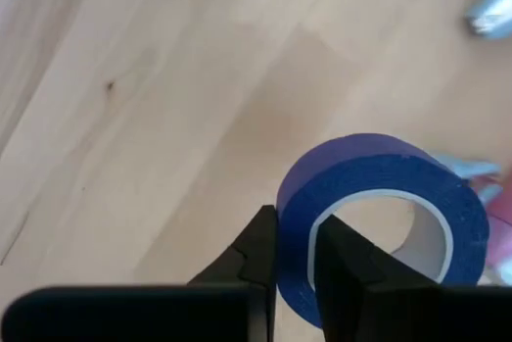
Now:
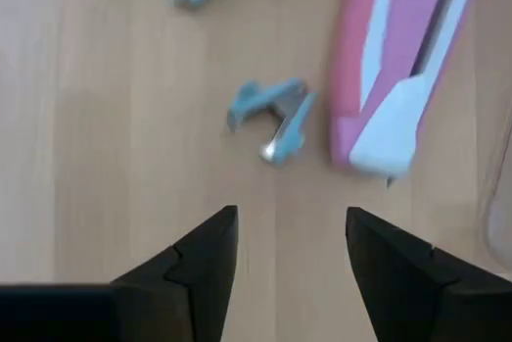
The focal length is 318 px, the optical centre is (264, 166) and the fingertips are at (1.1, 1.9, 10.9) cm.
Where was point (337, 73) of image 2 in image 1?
out of view
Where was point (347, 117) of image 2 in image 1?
out of view
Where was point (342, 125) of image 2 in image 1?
out of view
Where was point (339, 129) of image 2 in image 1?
[507, 237]
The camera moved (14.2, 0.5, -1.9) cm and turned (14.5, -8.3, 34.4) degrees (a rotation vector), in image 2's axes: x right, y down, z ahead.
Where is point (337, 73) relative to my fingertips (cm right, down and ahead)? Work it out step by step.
In image 1: out of view, so can't triangulate
Depth by eye ~ 19.8 cm
Right of the camera = (x - centre x) * depth / focal length = (337 - 264) * 19.8 / 318 = 4.5 cm
Down from the camera = (y - centre y) * depth / focal length = (73 - 166) * 19.8 / 318 = -5.8 cm
Offset = (right, down, depth) - fingertips = (4.5, -5.8, 19.8) - (1.1, 1.9, 10.9) = (3.4, -7.7, 8.9) cm
Between the fingers? no
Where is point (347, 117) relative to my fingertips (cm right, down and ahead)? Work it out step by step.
In image 1: out of view, so can't triangulate
Depth by eye ~ 18.5 cm
Right of the camera = (x - centre x) * depth / focal length = (347 - 264) * 18.5 / 318 = 4.8 cm
Down from the camera = (y - centre y) * depth / focal length = (117 - 166) * 18.5 / 318 = -2.9 cm
Offset = (right, down, depth) - fingertips = (4.8, -2.9, 18.5) - (1.1, 1.9, 10.9) = (3.7, -4.8, 7.6) cm
Between the fingers? no
